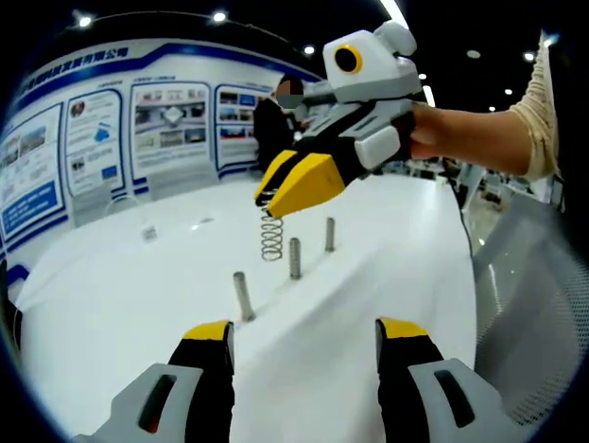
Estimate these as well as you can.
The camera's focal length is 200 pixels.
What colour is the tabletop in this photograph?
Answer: The tabletop is white.
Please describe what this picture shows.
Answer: The picture shows a hand-held gripper with yellow-tipped fingers holding a metal spring above a white table on which slender metal objects stand upright, with another gripper's jaws in the foreground and informational panels on the wall behind.
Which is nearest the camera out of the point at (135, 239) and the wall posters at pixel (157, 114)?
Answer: The point at (135, 239)
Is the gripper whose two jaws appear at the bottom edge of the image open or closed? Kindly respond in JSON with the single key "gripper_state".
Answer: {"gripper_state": "open"}
